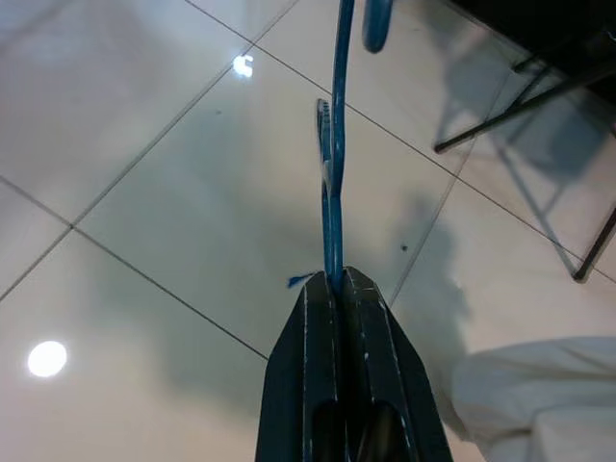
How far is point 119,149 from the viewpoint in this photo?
81.9cm

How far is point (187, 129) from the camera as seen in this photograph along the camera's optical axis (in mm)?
850

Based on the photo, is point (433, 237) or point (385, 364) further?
point (433, 237)

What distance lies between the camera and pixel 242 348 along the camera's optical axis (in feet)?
2.287

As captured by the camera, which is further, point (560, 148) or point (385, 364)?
point (560, 148)

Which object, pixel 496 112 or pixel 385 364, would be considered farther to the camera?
pixel 496 112

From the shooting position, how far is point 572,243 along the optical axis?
0.902 meters

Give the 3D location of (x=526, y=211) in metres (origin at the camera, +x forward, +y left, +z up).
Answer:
(0.921, -0.502, 0.039)

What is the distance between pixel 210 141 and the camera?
0.849 m

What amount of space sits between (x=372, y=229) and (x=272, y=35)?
0.553 m

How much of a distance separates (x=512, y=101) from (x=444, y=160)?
0.298m

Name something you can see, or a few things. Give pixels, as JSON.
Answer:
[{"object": "thin blue hanger", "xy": [336, 183]}]

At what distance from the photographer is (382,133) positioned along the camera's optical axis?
0.926m

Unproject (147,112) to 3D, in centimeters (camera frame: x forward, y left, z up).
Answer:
(85.4, 35.4, 25.0)

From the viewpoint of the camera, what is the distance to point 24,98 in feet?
2.737

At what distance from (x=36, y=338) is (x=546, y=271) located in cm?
99.4

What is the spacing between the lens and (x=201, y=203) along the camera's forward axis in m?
0.799

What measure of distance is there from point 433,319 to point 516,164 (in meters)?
0.462
